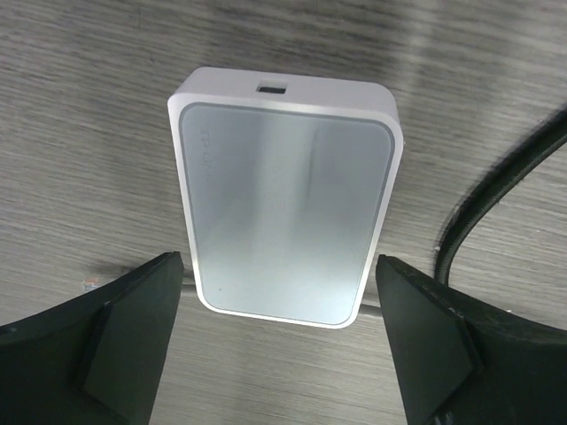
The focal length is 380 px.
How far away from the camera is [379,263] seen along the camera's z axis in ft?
0.478

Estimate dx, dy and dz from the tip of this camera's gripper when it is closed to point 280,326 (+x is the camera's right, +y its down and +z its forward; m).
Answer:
(0.001, 0.045, 0.064)

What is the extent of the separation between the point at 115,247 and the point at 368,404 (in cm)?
19.2

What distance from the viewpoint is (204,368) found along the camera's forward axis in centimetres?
25.8

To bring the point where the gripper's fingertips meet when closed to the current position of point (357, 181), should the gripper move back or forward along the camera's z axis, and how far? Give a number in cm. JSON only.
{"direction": "back", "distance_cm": 3.1}

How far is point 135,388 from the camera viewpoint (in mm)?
103

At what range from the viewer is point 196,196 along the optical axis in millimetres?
131

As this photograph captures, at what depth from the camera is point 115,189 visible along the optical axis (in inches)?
6.48

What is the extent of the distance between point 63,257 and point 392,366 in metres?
0.193

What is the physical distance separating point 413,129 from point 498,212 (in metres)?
0.050

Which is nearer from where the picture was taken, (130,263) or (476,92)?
(476,92)

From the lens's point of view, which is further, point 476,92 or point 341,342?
point 341,342

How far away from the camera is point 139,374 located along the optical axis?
106mm

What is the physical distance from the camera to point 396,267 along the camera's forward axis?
0.124 m

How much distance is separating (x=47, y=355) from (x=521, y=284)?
0.585 feet

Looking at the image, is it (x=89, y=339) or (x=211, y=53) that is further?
(x=211, y=53)

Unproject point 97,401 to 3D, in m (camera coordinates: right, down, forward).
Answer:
(-0.040, 0.041, 0.083)

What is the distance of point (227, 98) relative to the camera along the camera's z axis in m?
0.108

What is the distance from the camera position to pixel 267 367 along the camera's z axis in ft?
0.799

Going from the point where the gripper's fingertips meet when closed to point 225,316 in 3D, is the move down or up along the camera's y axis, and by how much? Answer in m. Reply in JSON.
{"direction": "down", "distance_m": 0.040}

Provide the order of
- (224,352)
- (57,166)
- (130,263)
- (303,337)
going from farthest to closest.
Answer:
(224,352) → (303,337) → (130,263) → (57,166)

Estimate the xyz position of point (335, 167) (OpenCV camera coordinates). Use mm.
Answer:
(16, -14, 116)

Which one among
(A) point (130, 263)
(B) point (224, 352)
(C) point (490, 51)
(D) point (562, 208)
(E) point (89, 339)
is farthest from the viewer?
(B) point (224, 352)

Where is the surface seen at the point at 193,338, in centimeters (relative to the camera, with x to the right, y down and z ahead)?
(-5.5, 7.7, 23.4)

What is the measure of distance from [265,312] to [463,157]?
0.101 m

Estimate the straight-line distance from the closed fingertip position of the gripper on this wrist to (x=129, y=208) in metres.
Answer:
0.073

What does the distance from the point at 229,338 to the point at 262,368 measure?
0.120 ft
